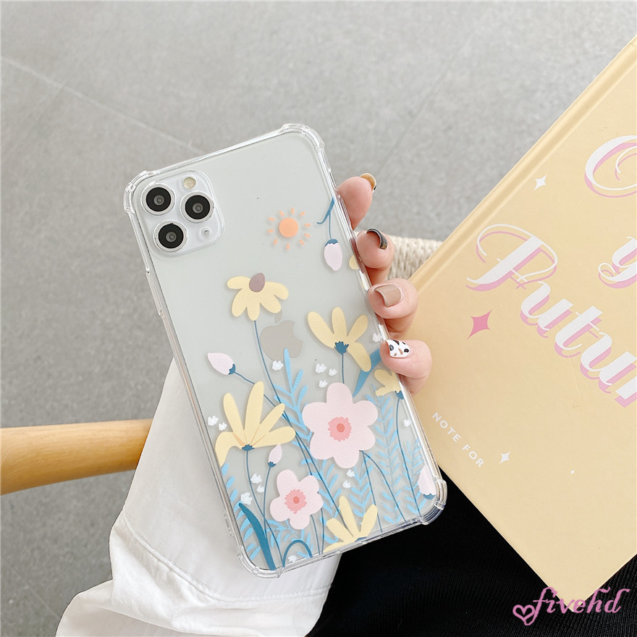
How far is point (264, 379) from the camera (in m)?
0.23
